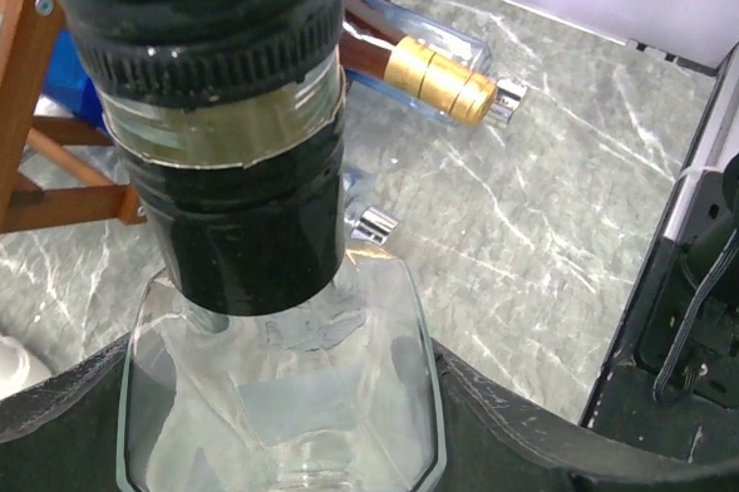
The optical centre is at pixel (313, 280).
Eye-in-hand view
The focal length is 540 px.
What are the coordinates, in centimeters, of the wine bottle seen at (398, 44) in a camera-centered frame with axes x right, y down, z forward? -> 5.0, -13.8, 31.7
